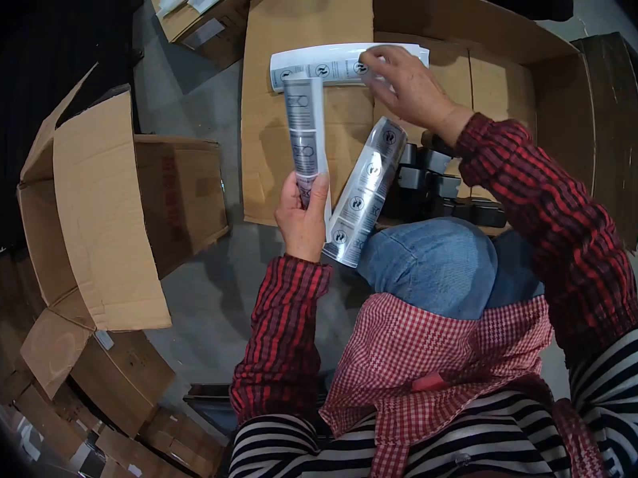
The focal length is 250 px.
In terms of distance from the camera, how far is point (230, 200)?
2.272ft

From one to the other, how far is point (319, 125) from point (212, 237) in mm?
490

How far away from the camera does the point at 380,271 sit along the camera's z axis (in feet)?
1.201

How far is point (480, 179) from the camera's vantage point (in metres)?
0.220

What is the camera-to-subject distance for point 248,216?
49.3 centimetres

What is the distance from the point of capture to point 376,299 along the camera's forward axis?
0.362 meters

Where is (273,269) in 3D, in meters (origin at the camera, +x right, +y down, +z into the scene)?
(-0.062, 0.041, 0.326)

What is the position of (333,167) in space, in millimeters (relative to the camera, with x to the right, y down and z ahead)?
(24, -118, 393)

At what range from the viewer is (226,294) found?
83.8cm

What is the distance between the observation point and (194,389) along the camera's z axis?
107.0 cm

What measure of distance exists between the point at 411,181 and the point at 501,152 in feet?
1.188

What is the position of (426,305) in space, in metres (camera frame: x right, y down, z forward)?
(0.131, 0.081, 0.271)

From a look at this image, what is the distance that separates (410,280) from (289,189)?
195mm

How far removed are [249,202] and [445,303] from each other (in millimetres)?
398

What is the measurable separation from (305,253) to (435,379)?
234mm

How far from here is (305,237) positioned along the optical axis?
30.3 centimetres

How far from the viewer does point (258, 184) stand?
1.517ft

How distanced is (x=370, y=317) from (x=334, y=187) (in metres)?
0.218
